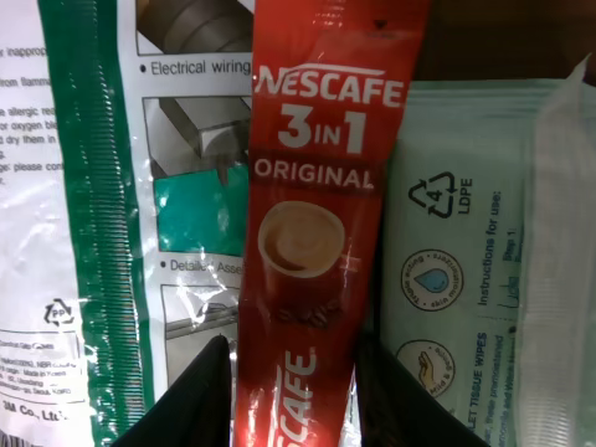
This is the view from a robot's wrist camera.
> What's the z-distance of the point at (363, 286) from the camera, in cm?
8.4 centimeters
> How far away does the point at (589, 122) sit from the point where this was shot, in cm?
8.2 centimeters
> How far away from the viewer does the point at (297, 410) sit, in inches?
3.5 inches
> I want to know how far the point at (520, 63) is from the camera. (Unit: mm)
94 millimeters
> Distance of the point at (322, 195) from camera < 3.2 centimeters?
nope
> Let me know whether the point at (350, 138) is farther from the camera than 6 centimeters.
yep
